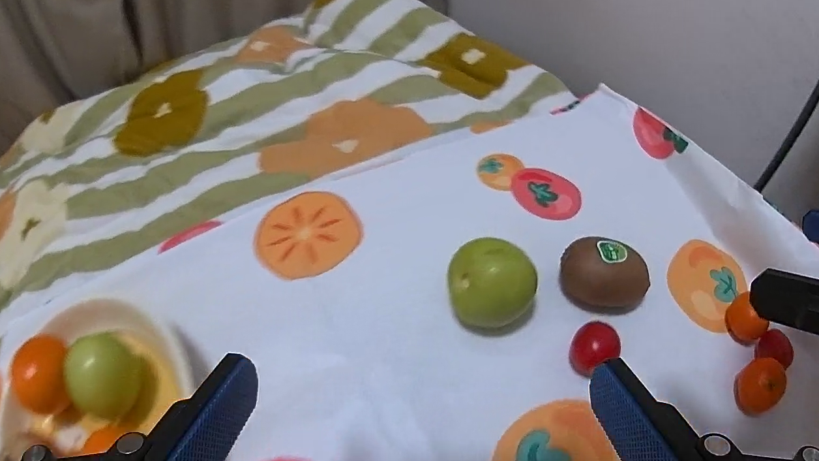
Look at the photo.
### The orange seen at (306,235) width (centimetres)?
8.0 centimetres.

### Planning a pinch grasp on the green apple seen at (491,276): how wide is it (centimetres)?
5.1 centimetres.

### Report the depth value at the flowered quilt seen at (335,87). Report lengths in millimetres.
714 millimetres.

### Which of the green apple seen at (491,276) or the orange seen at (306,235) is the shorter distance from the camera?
The green apple.

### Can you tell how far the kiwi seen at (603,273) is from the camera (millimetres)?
230 millimetres.

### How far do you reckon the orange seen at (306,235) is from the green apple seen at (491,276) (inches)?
5.8 inches.

